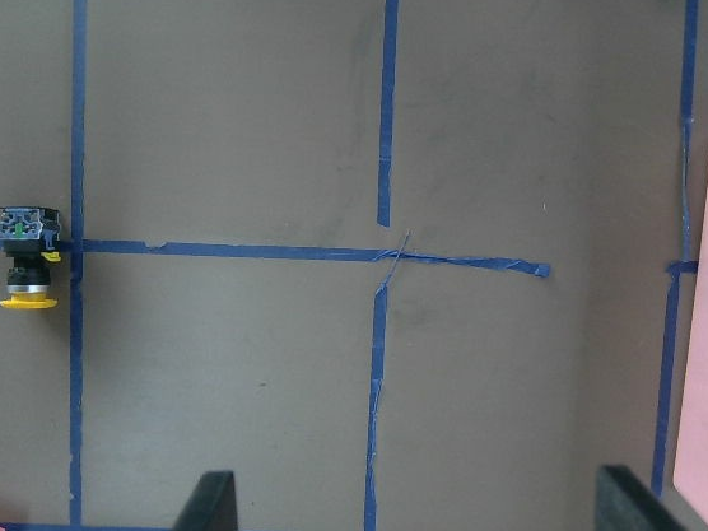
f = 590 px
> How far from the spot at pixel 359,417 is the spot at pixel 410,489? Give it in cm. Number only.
7.4
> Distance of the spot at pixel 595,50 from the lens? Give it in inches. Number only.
18.1
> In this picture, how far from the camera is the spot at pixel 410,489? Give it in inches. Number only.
19.0
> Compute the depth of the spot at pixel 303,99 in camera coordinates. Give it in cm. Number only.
46.5
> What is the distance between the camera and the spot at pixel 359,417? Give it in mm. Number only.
479
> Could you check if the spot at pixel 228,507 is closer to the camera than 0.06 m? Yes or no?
no
